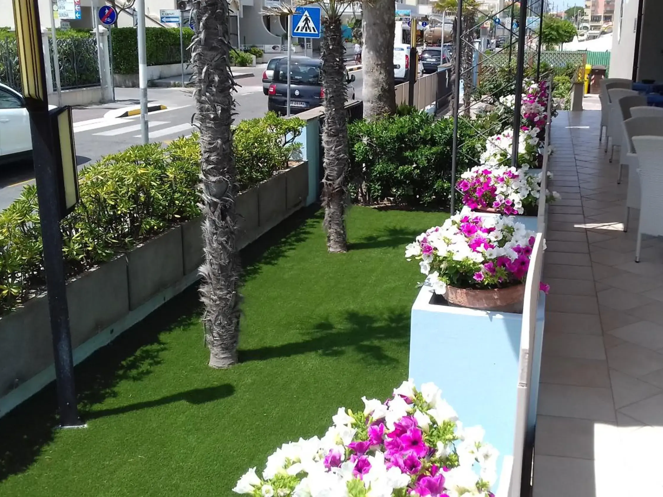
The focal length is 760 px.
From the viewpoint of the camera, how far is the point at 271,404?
4494 millimetres

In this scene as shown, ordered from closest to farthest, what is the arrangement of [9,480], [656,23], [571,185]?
1. [9,480]
2. [571,185]
3. [656,23]

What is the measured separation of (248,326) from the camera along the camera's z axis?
224 inches

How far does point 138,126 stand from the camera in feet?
57.9

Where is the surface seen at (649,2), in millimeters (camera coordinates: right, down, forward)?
(7713, -5985, 18080)

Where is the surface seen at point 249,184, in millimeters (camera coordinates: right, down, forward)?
(-832, -653, 7837)

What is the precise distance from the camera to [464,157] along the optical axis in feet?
29.6

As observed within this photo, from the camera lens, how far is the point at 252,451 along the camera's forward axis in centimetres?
398

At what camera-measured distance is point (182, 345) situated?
535 cm

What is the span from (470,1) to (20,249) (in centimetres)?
1544

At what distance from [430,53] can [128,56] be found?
1739 cm

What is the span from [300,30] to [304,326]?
772cm

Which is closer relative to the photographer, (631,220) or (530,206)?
(530,206)

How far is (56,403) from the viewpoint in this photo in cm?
453

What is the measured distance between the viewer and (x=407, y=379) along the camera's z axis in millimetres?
4692

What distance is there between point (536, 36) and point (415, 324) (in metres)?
18.1

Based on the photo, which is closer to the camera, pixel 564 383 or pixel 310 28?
pixel 564 383

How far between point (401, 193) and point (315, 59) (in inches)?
481

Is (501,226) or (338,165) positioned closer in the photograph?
(501,226)

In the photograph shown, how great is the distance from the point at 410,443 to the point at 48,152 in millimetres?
2712

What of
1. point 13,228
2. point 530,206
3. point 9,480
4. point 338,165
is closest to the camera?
point 9,480

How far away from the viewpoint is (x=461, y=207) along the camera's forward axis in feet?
24.6

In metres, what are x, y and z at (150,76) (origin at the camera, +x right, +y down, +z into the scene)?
(-6.81, -6.49, 29.08)
